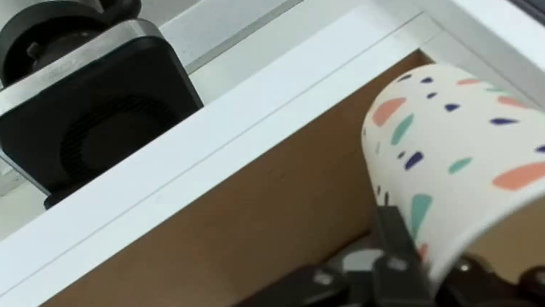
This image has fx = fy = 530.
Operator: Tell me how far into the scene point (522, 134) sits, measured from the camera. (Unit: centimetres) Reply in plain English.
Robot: It's about 13 cm away.
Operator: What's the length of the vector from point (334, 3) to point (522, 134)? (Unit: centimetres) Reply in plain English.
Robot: Just about 73 cm.
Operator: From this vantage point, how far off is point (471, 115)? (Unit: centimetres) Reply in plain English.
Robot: 16 cm.
